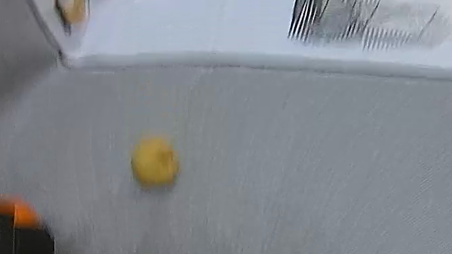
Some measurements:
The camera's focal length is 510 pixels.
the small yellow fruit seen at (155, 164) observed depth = 27.4 cm
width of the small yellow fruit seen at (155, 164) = 2.7 cm
